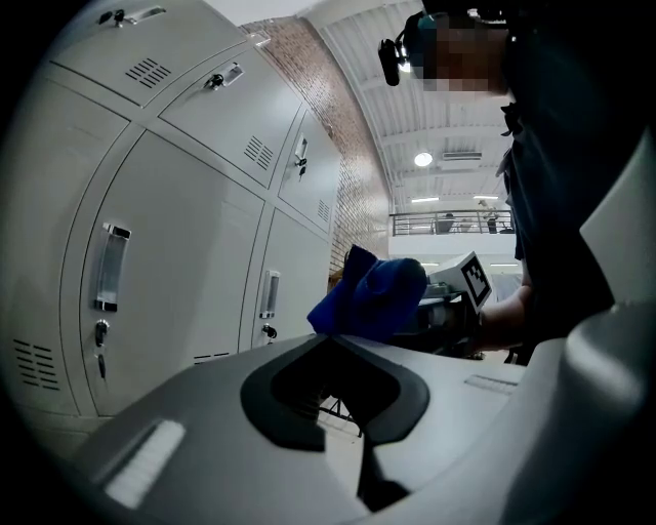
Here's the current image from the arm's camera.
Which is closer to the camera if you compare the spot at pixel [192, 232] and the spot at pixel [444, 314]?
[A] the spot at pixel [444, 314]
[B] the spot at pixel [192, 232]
A
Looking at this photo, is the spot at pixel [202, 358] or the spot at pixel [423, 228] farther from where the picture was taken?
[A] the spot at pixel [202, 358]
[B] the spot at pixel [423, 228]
B
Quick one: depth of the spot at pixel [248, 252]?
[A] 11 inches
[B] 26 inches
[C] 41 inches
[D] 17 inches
A
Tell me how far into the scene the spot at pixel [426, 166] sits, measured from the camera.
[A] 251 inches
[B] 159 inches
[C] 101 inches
B
